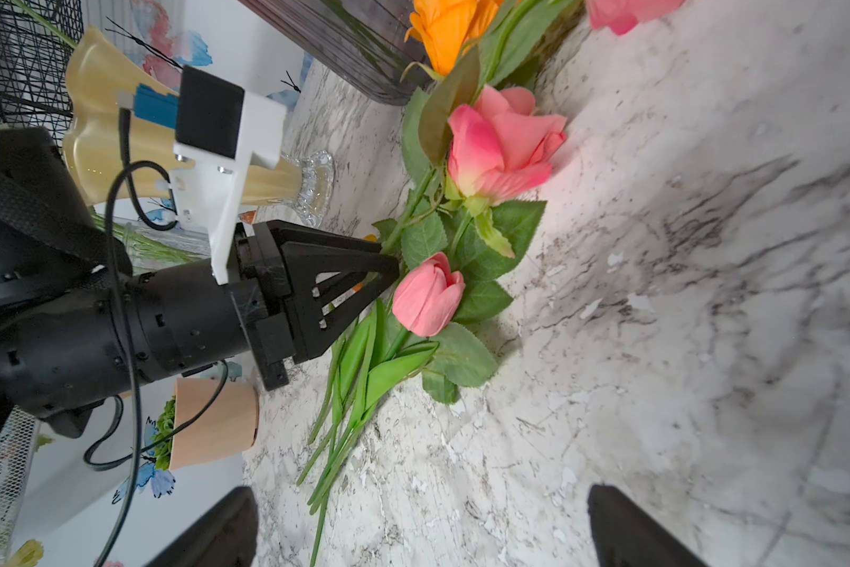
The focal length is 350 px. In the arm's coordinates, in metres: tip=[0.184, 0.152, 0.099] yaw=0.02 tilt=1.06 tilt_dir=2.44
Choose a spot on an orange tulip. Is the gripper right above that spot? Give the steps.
Orange tulip: pixel (451, 18)
Going straight down, the gripper lands at: (600, 456)
Gap right in the picture ≈ -0.044 m
Gap up in the picture ≈ 0.212 m
Picture right, in the arm's axes = (cos(yaw), sin(yaw)) = (cos(0.02), sin(0.02)) = (1.000, 0.020)
Picture up, in the arm's axes = (-sin(yaw), cos(yaw)) = (-0.020, 1.000)
Move = gap right · picture right + gap up · picture up = -0.044 · (1.000, 0.020) + 0.212 · (-0.020, 1.000) = (-0.048, 0.211) m
Goal = tip + move = (0.184, 0.152) + (-0.048, 0.211) = (0.136, 0.363) m
Distance to move = √((-0.048)² + 0.211²) = 0.216 m
Lined up (within 0.02 m)? 0.216 ≥ 0.02, so no
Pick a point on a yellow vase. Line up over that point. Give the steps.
Yellow vase: pixel (103, 76)
Going straight down, the gripper lands at: (600, 456)
Gap right in the picture ≈ -0.282 m
Gap up in the picture ≈ 0.253 m
Picture right, in the arm's axes = (cos(yaw), sin(yaw)) = (cos(0.02), sin(0.02)) = (1.000, 0.020)
Picture up, in the arm's axes = (-sin(yaw), cos(yaw)) = (-0.020, 1.000)
Move = gap right · picture right + gap up · picture up = -0.282 · (1.000, 0.020) + 0.253 · (-0.020, 1.000) = (-0.287, 0.247) m
Goal = tip + move = (0.184, 0.152) + (-0.287, 0.247) = (-0.103, 0.399) m
Distance to move = √((-0.287)² + 0.247²) = 0.379 m
Lined up to begin with (within 0.02 m)? 0.379 ≥ 0.02, so no
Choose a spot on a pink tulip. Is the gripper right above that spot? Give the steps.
Pink tulip: pixel (427, 296)
Going straight down, the gripper lands at: (600, 456)
Gap right in the picture ≈ -0.069 m
Gap up in the picture ≈ 0.071 m
Picture right, in the arm's axes = (cos(yaw), sin(yaw)) = (cos(0.02), sin(0.02)) = (1.000, 0.020)
Picture up, in the arm's axes = (-sin(yaw), cos(yaw)) = (-0.020, 1.000)
Move = gap right · picture right + gap up · picture up = -0.069 · (1.000, 0.020) + 0.071 · (-0.020, 1.000) = (-0.070, 0.070) m
Goal = tip + move = (0.184, 0.152) + (-0.070, 0.070) = (0.114, 0.222) m
Distance to move = √((-0.070)² + 0.070²) = 0.099 m
Lined up (within 0.02 m)? 0.099 ≥ 0.02, so no
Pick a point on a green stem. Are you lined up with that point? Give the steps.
Green stem: pixel (416, 195)
Going straight down, the gripper lands at: (600, 456)
Gap right in the picture ≈ -0.079 m
Gap up in the picture ≈ 0.131 m
Picture right, in the arm's axes = (cos(yaw), sin(yaw)) = (cos(0.02), sin(0.02)) = (1.000, 0.020)
Picture up, in the arm's axes = (-sin(yaw), cos(yaw)) = (-0.020, 1.000)
Move = gap right · picture right + gap up · picture up = -0.079 · (1.000, 0.020) + 0.131 · (-0.020, 1.000) = (-0.082, 0.129) m
Goal = tip + move = (0.184, 0.152) + (-0.082, 0.129) = (0.102, 0.281) m
Distance to move = √((-0.082)² + 0.129²) = 0.153 m
Lined up (within 0.02 m)? 0.153 ≥ 0.02, so no
